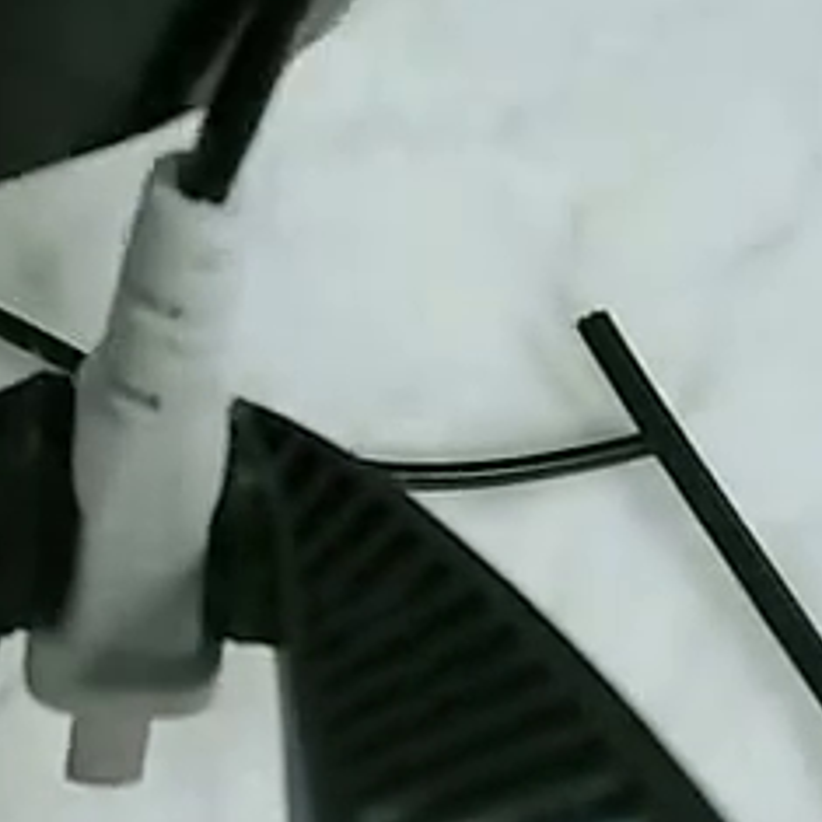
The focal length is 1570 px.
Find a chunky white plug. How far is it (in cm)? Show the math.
Location: (131, 655)
Edge pixels: (74, 459), (225, 488)
Apparent size = √((225 - 74)² + (488 - 459)²) = 154 px
Physical size ≈ 1.2 cm
Depth = focal length · physical size / apparent size = 1570 · 1.2 / 154 = 12.2 cm
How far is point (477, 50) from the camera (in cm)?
24.4
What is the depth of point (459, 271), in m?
0.230
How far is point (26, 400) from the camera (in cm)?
13.2
